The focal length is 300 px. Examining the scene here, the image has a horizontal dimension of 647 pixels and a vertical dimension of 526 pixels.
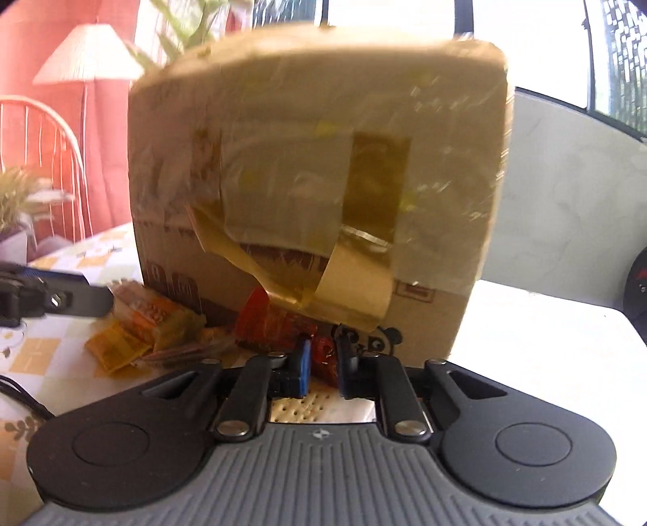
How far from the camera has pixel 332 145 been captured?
0.140 m

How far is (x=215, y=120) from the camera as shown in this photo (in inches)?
6.39

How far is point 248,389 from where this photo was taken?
0.073 m

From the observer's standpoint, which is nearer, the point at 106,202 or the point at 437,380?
the point at 437,380

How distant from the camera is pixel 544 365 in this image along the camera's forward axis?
21.8 cm

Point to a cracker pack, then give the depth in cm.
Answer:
(299,409), 16.5 cm

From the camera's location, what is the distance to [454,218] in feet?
0.426

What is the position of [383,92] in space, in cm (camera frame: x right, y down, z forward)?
(2.9, -8.0, 12.0)

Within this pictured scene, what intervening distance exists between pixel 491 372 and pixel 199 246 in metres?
0.257

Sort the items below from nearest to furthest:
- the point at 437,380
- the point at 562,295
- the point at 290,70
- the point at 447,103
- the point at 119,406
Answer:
1. the point at 119,406
2. the point at 437,380
3. the point at 447,103
4. the point at 290,70
5. the point at 562,295

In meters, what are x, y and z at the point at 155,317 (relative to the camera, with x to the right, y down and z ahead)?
(-0.135, 0.041, 0.218)

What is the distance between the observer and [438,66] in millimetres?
104

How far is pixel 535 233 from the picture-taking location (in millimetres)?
1190

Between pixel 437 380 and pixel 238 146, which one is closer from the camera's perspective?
pixel 437 380

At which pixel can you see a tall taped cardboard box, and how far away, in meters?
(316, 162), 0.147 meters

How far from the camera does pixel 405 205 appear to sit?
0.137 metres

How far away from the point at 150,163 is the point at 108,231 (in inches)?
15.19

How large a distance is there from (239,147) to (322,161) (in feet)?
0.177

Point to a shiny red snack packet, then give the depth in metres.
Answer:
(267, 324), 0.160 metres

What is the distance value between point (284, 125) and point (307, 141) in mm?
16
